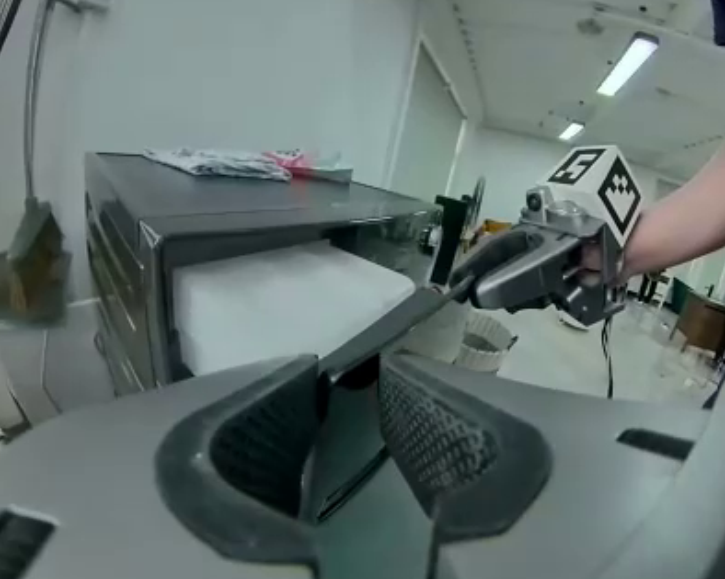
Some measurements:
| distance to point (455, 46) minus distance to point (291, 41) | 161.1 centimetres |
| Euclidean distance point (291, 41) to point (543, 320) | 350.2 centimetres |
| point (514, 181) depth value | 460.8 centimetres |
